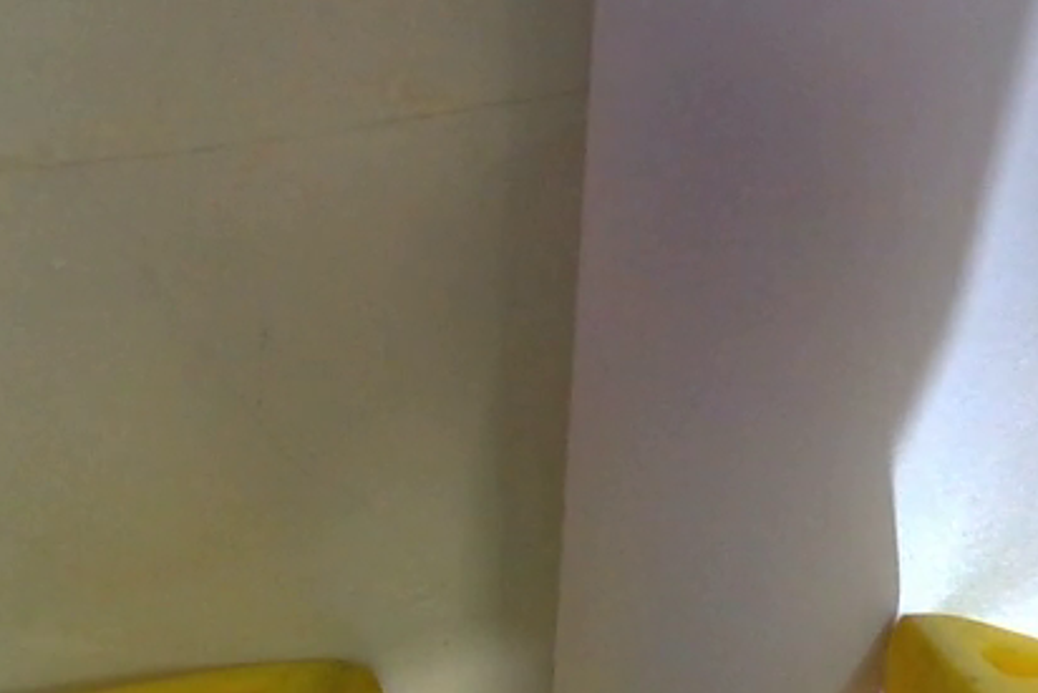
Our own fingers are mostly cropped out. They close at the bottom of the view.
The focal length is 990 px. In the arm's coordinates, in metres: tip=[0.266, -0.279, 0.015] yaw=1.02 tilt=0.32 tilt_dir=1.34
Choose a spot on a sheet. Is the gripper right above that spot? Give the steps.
Sheet: at (782, 200)
Where the gripper would land: (597, 667)
Offset right in the image ≈ 0.014 m
Offset up in the image ≈ 0.046 m
Image right, in the arm's axes = (cos(yaw), sin(yaw)) = (cos(1.02), sin(1.02)) = (0.523, 0.852)
Image up, in the arm's axes = (-sin(yaw), cos(yaw)) = (-0.852, 0.523)
Move = offset right · image right + offset up · image up = 0.014 · (0.523, 0.852) + 0.046 · (-0.852, 0.523) = (-0.032, 0.036) m
New position = tip + move = (0.266, -0.279) + (-0.032, 0.036) = (0.234, -0.243) m
Distance to move = √((-0.032)² + 0.036²) = 0.048 m
Lined up (within 0.02 m)? 0.048 ≥ 0.02, so no
